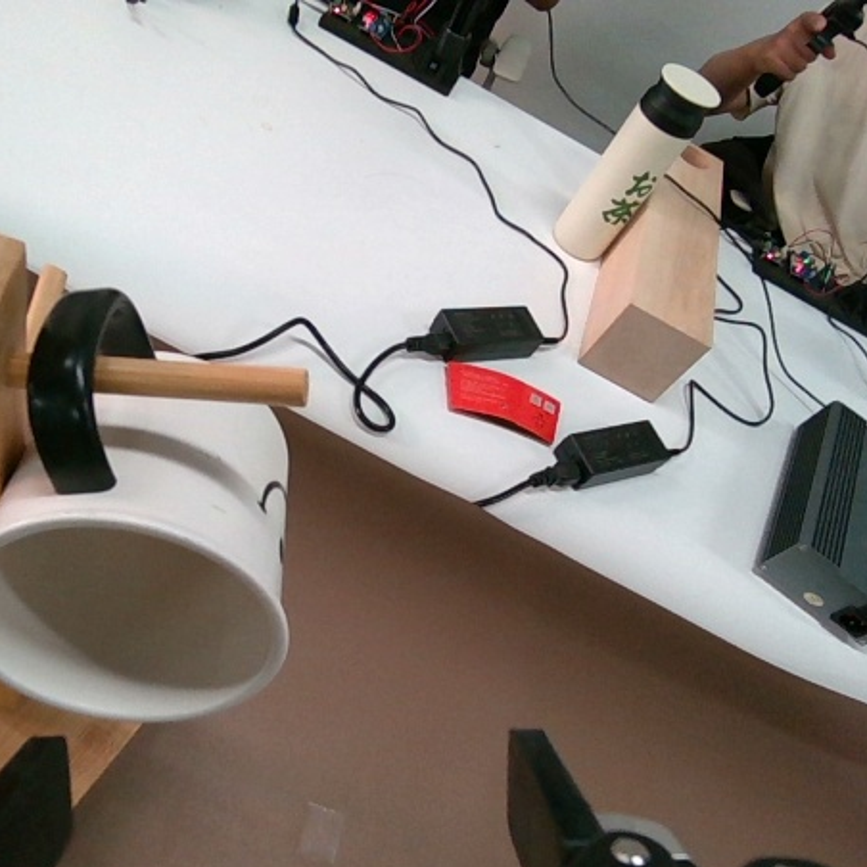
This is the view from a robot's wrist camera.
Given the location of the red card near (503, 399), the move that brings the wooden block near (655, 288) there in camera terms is 16 centimetres left, 12 centimetres down and 4 centimetres back.
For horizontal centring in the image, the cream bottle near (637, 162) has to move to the left.
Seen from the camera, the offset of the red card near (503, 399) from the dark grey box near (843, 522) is 32 centimetres left, 11 centimetres up and 1 centimetre forward.
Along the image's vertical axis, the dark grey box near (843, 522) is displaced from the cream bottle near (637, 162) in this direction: down.
